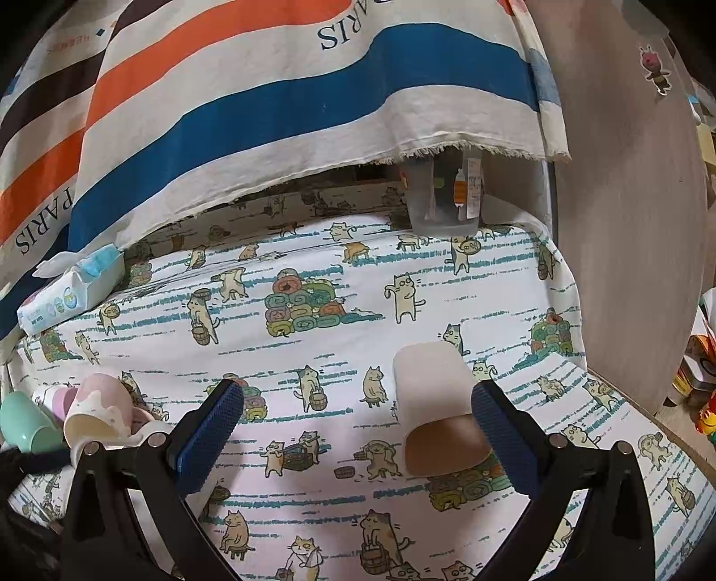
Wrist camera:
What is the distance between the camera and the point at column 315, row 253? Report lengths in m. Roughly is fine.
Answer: 0.25 m.
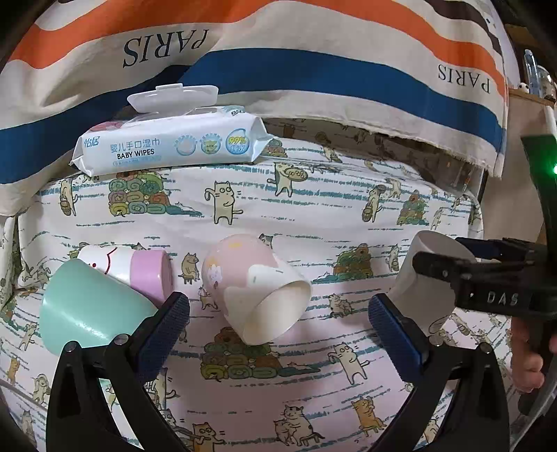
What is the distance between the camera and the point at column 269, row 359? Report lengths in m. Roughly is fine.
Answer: 0.18 m.
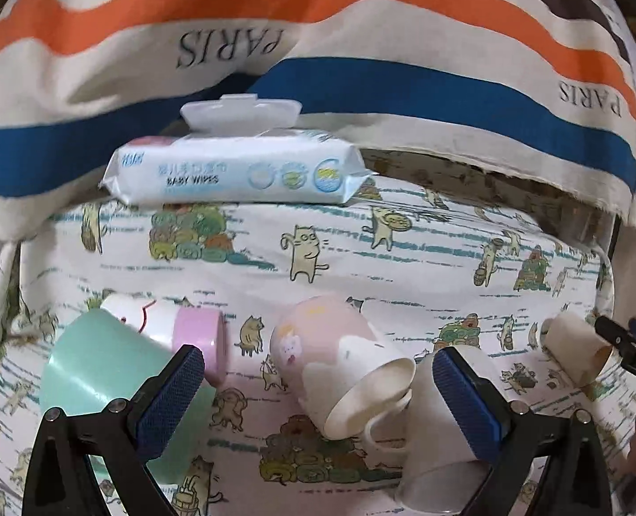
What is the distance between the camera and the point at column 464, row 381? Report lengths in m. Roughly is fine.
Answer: 0.08 m.
